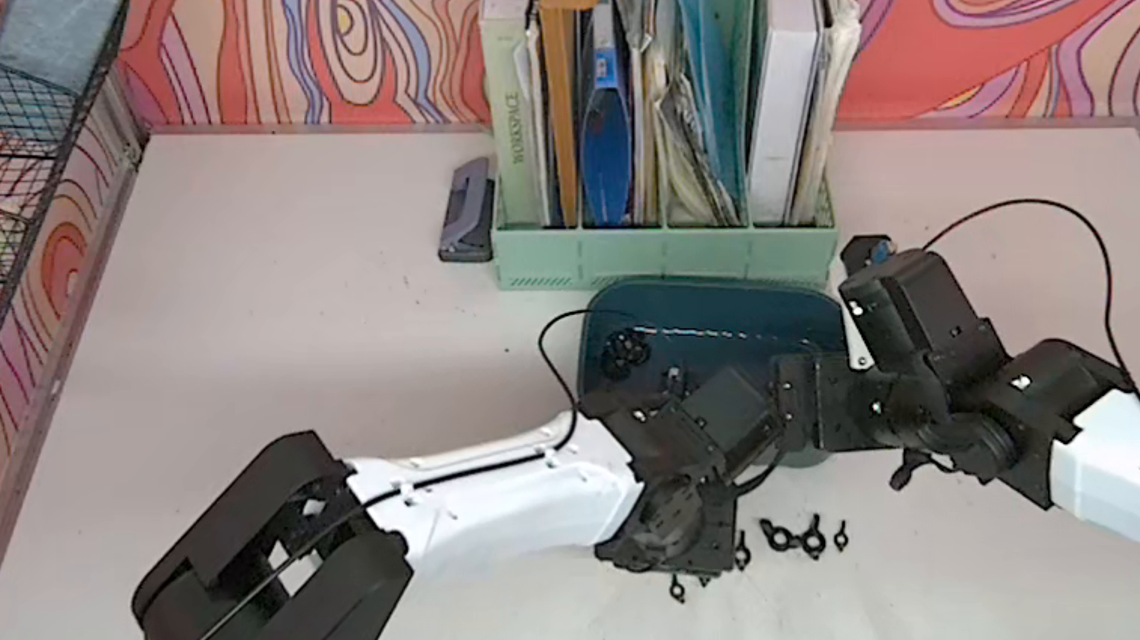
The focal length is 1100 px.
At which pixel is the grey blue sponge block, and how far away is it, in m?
(64, 6), 0.822 m
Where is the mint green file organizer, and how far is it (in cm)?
(675, 133), 96.5 cm
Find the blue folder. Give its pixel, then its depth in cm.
(607, 146), 102.3 cm
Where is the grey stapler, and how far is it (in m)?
(467, 234), 1.084 m
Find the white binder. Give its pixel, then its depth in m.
(786, 20), 0.938 m
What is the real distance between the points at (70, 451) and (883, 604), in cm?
72.1
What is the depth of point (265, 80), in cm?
121.5
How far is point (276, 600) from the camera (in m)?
0.503
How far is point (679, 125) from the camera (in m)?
0.959
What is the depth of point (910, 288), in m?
0.640
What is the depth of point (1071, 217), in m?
0.714
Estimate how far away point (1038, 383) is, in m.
0.596
